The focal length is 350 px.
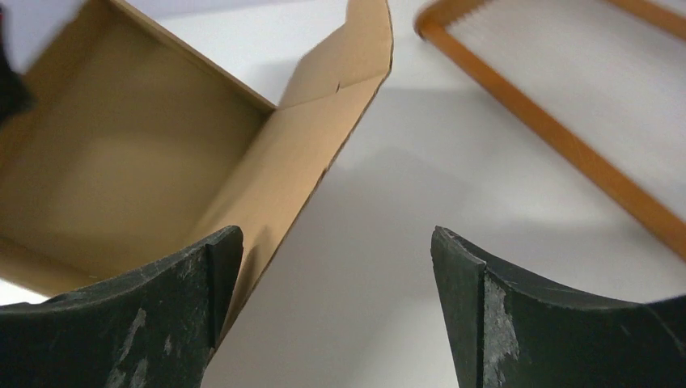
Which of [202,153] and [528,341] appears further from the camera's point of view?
[202,153]

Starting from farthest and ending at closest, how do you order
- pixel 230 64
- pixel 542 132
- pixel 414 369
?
pixel 230 64, pixel 542 132, pixel 414 369

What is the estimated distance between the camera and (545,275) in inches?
11.29

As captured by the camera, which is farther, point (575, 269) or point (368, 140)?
point (368, 140)

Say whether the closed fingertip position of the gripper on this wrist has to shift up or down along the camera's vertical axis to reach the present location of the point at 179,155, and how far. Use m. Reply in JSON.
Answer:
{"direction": "up", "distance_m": 0.054}

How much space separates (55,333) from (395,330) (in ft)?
0.905

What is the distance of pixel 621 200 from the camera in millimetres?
285

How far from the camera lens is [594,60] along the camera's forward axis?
14.27 inches

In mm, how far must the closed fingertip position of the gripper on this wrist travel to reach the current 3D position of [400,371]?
191

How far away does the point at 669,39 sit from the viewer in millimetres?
349

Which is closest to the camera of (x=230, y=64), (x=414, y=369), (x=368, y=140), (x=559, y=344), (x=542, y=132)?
(x=559, y=344)

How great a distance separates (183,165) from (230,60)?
276 millimetres

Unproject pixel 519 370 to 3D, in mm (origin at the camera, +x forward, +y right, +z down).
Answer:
(73, 36, 37)

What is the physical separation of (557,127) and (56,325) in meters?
0.374

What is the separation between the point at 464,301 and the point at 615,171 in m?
0.275

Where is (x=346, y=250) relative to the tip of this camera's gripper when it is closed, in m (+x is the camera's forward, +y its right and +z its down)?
(0.196, 0.003, 0.039)

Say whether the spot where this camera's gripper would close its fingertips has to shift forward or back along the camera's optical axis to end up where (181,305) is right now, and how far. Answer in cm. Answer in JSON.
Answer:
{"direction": "back", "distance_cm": 5.4}

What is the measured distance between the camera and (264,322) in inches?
13.18

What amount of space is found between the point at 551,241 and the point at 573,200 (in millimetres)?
44

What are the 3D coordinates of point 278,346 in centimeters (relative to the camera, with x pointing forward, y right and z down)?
(32.1, -6.5, 14.1)

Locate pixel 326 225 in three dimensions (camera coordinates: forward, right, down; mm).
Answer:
(364, -24, 34)

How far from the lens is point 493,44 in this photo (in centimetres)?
41.1

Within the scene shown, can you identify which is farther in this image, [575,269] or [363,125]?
[363,125]

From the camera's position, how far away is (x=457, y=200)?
337 millimetres

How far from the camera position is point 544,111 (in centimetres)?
33.9

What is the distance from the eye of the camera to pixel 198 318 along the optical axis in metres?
0.106
